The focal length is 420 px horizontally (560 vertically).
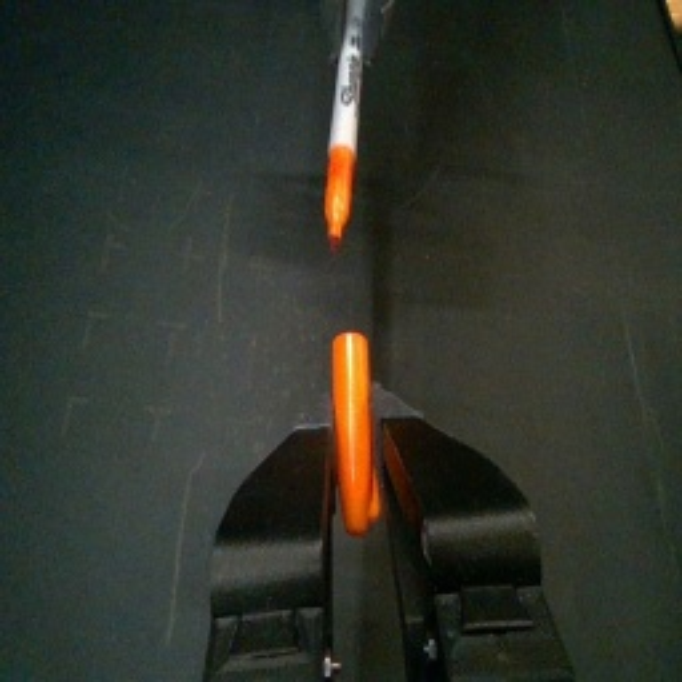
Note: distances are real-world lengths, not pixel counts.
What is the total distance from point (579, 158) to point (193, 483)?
33.6 cm

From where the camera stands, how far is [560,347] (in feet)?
0.908

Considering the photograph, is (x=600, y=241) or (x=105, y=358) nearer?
(x=105, y=358)

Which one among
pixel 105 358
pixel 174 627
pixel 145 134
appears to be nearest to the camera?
pixel 174 627

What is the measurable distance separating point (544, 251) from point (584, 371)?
0.229 feet

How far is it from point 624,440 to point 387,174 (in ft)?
0.677

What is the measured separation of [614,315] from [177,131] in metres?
0.325

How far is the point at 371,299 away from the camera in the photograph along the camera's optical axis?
0.274 m

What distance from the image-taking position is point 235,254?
0.273m

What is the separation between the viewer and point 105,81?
30.6 cm

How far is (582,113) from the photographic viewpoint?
0.345 meters

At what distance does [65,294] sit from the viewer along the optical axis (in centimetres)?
25.4

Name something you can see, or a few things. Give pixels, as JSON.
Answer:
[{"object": "pen", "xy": [344, 121]}, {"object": "cap", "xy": [350, 440]}]

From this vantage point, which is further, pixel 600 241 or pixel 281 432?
pixel 600 241

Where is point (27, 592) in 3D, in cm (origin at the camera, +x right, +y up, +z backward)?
(-15.6, -9.2, -20.6)

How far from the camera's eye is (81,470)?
225mm

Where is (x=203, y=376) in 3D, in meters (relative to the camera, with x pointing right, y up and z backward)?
(-0.081, -0.014, -0.247)

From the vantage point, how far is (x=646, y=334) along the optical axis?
28.7 cm
